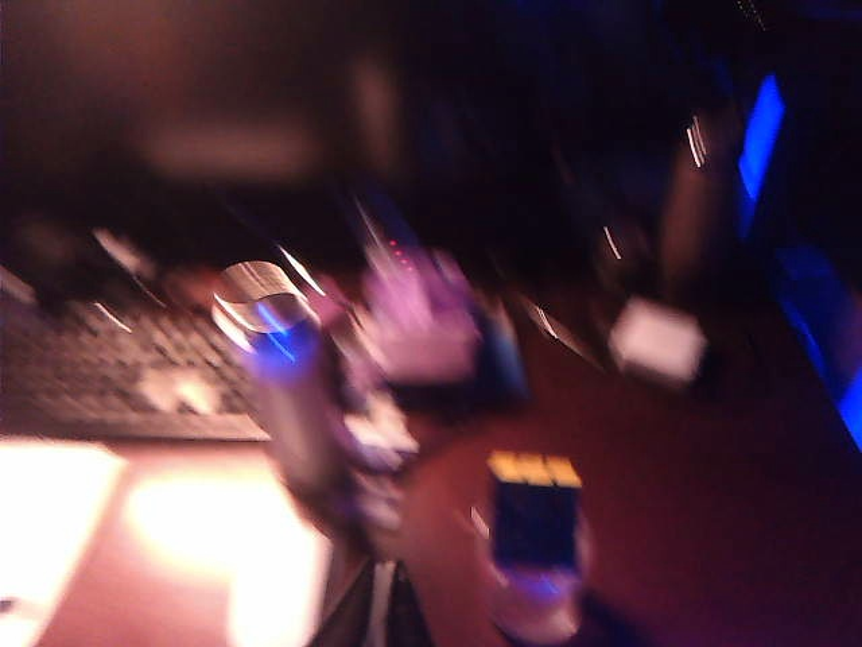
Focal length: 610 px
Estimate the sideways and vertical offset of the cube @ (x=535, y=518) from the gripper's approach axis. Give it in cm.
Shift 7 centimetres right and 22 centimetres down.
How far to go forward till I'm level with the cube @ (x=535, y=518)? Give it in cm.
Around 22 centimetres forward.
